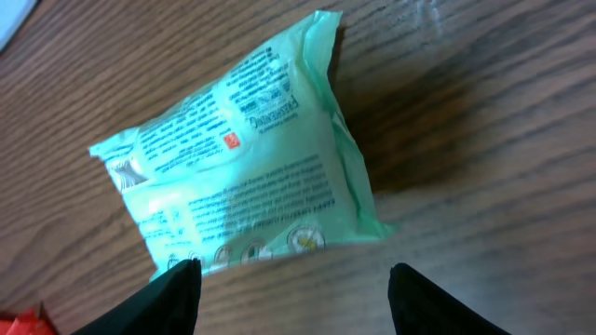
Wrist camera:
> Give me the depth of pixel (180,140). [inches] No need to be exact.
5
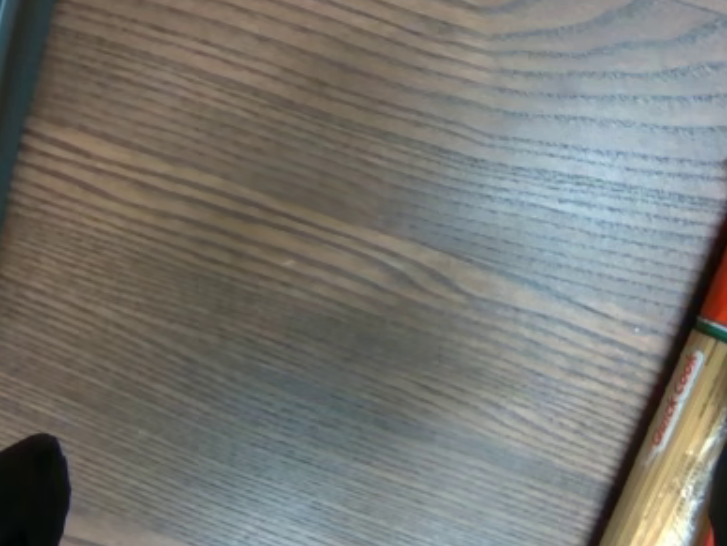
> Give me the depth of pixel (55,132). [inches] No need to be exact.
10
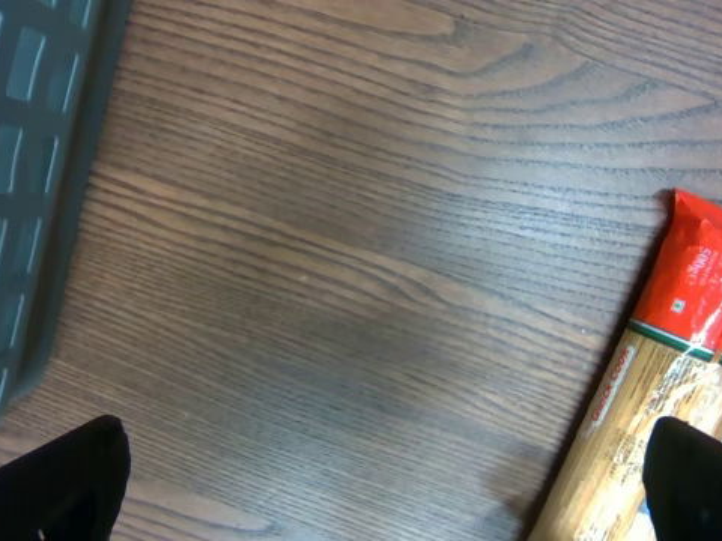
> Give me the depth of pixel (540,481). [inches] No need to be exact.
10
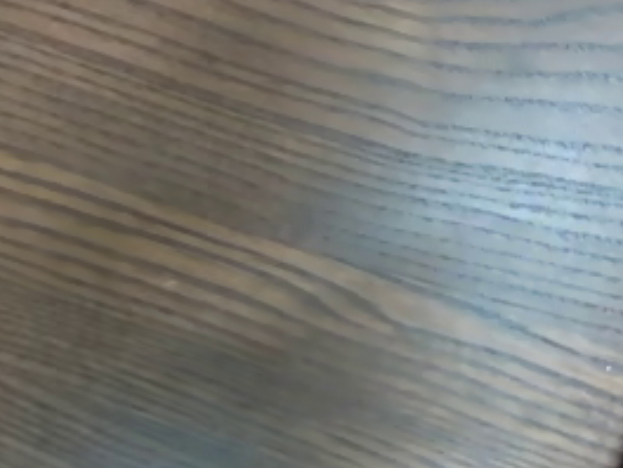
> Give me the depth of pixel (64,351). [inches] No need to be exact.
10
